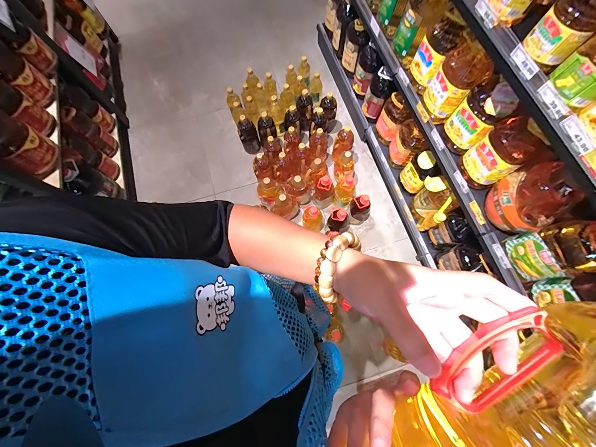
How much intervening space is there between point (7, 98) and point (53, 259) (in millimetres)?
1286

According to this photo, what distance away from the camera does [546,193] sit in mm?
808

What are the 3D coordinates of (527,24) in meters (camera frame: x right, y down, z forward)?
(0.670, -0.580, 0.754)

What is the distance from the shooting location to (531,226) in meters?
0.850

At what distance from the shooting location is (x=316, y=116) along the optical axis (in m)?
1.504

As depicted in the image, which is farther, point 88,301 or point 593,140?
point 593,140

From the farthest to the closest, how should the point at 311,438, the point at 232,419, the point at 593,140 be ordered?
the point at 593,140, the point at 311,438, the point at 232,419

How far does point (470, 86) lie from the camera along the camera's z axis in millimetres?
911

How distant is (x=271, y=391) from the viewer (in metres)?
0.277

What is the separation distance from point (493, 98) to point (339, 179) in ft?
2.609

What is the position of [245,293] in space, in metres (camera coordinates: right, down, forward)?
(-0.063, 0.085, 0.312)

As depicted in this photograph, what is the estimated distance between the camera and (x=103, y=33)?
181.1cm

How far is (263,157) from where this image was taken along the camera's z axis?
4.585 ft

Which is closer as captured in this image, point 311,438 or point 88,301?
point 88,301

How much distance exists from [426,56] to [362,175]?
0.729 metres

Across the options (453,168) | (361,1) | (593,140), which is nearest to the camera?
(593,140)

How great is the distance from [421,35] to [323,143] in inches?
25.33

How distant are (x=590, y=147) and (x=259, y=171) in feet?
4.035

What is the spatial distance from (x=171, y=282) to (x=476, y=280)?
252mm

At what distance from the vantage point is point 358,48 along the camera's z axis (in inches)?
59.33

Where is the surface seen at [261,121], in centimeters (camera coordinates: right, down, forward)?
(-20.9, -59.2, 149.5)

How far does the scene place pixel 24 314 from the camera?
0.493ft
